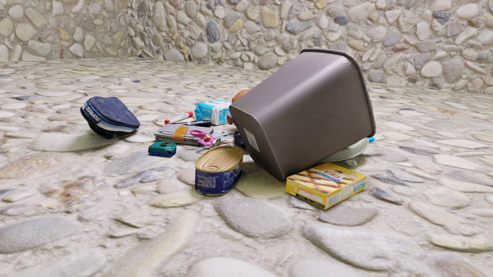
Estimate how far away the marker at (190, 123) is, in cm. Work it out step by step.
Opposite edges: (171, 123), (211, 123)
True size across the line of sight ≈ 11.7 cm
Apparent size = 211 − 171 = 40 px
Focal length ≈ 350 px
Depth = focal length × true size ÷ apparent size = 350 × 11.7 ÷ 40 = 102.4 cm
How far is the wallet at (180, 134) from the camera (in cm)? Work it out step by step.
Opposite edges: (159, 129), (211, 134)
True size across the line of sight ≈ 13.4 cm
Apparent size = √((211 − 159)² + (134 − 129)²) = 52 px
Depth = focal length × true size ÷ apparent size = 350 × 13.4 ÷ 52 = 90.2 cm
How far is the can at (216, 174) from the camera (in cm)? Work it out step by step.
Opposite edges: (219, 146), (219, 195)
True size across the line of sight ≈ 9.3 cm
Apparent size = 195 − 146 = 49 px
Depth = focal length × true size ÷ apparent size = 350 × 9.3 ÷ 49 = 66.4 cm
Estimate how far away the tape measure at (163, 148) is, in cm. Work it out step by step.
Opposite edges: (148, 148), (176, 149)
True size across the line of sight ≈ 6.3 cm
Apparent size = √((176 − 148)² + (149 − 148)²) = 28 px
Depth = focal length × true size ÷ apparent size = 350 × 6.3 ÷ 28 = 78.8 cm
